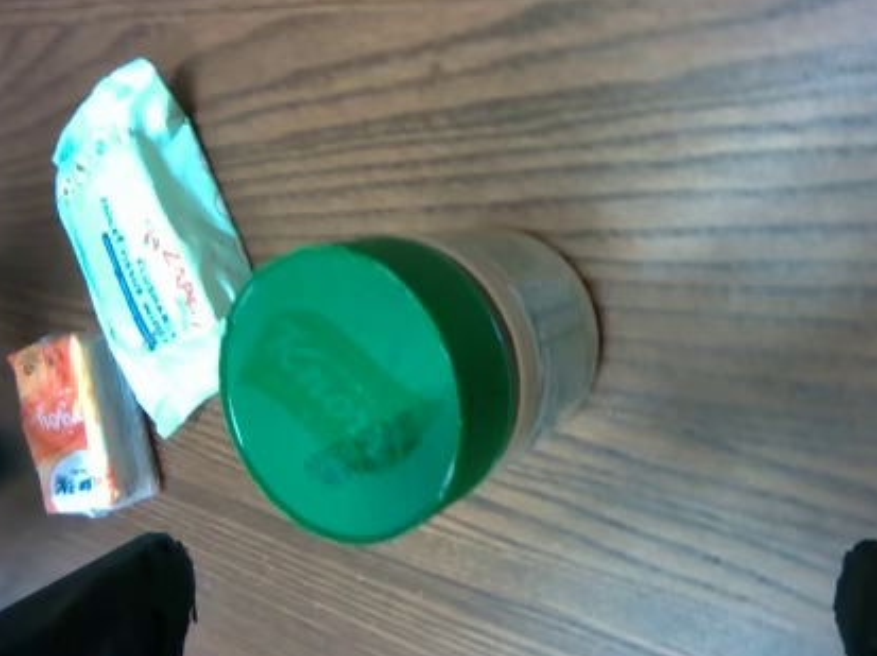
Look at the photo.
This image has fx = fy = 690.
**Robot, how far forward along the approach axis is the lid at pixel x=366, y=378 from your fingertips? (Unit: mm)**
50 millimeters

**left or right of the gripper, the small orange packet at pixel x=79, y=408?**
left

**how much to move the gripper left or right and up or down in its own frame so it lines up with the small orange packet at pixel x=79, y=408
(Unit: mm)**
182 millimeters left, then 79 millimeters down

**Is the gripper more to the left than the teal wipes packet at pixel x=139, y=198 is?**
nope

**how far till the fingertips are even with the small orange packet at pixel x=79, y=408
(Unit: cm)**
16.9 centimeters

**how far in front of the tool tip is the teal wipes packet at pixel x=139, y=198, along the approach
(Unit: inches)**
6.7 inches

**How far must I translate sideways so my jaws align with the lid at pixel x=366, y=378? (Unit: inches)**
1.2 inches left

